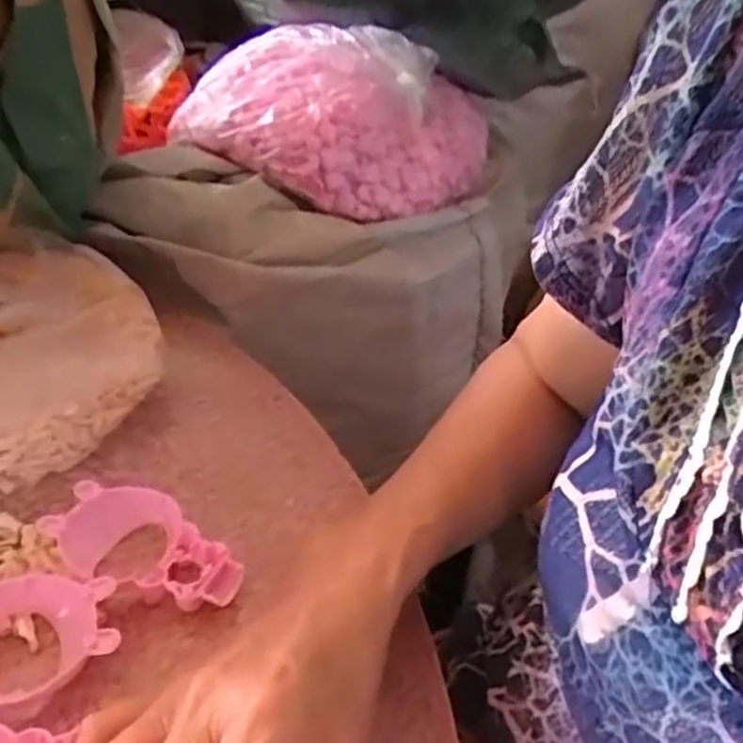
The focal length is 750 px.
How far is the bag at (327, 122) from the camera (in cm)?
70.6
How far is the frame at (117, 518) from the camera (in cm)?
38.4
